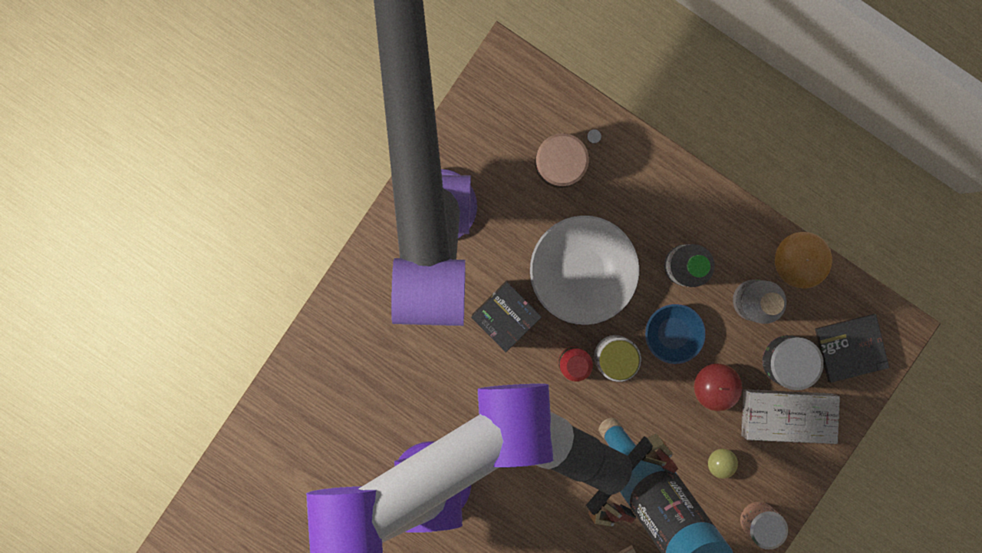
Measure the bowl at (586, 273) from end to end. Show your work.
Physical size ≈ 15.6 cm
Edge pixels: (560, 221), (608, 318)
Size in pixels = √((608 − 560)² + (318 − 221)²) = 108 px
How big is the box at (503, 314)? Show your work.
Physical size ≈ 6.9 cm
Edge pixels: (487, 298), (523, 334)
Size in pixels = √((523 − 487)² + (334 − 298)²) = 51 px
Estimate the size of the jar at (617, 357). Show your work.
Physical size ≈ 6.6 cm
Edge pixels: (601, 341), (634, 374)
Size in pixels = √((634 − 601)² + (374 − 341)²) = 47 px
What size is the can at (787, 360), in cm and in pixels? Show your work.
Physical size ≈ 8.7 cm
Edge pixels: (763, 352), (821, 371)
Size in pixels = √((821 − 763)² + (371 − 352)²) = 61 px
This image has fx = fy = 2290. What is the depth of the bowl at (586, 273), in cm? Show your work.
Distance from the camera = focal length × physical size / size in pixels = 2290 × 15.6 / 108 = 330.8 cm
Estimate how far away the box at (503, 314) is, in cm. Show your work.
Distance from the camera = focal length × physical size / size in pixels = 2290 × 6.9 / 51 = 309.8 cm
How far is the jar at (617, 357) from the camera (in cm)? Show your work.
Distance from the camera = focal length × physical size / size in pixels = 2290 × 6.6 / 47 = 321.6 cm
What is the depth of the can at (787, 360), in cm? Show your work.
Distance from the camera = focal length × physical size / size in pixels = 2290 × 8.7 / 61 = 326.6 cm
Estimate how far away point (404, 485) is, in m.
2.774
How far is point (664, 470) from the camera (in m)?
2.986
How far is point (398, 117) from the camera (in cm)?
280.7
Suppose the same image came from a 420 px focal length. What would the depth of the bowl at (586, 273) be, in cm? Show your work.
Distance from the camera = focal length × physical size / size in pixels = 420 × 15.6 / 108 = 60.7 cm
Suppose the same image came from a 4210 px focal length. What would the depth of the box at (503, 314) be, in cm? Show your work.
Distance from the camera = focal length × physical size / size in pixels = 4210 × 6.9 / 51 = 569.6 cm
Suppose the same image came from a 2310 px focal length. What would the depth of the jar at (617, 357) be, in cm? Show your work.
Distance from the camera = focal length × physical size / size in pixels = 2310 × 6.6 / 47 = 324.4 cm
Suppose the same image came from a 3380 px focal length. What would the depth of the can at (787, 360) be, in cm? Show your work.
Distance from the camera = focal length × physical size / size in pixels = 3380 × 8.7 / 61 = 482.1 cm
